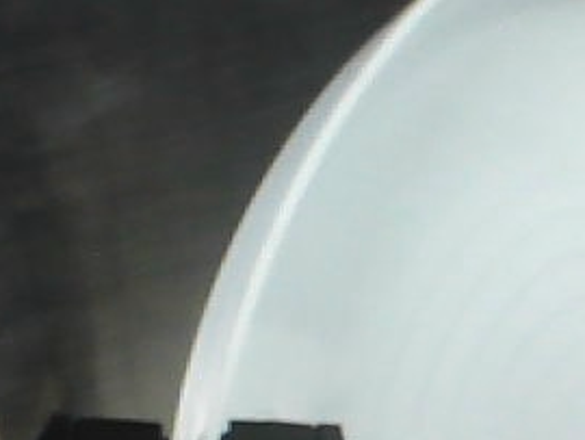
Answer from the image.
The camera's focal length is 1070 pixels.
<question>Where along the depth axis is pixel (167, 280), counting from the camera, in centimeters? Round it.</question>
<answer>It's roughly 29 cm from the lens.</answer>
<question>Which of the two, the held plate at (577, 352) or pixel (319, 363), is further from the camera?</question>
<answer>Farther: the held plate at (577, 352)</answer>
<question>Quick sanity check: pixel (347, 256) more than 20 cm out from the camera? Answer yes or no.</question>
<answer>no</answer>
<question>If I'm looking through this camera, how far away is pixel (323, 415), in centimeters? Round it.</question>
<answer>Pixel (323, 415) sits about 14 cm away.</answer>
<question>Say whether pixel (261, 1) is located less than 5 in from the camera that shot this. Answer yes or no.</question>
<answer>no</answer>
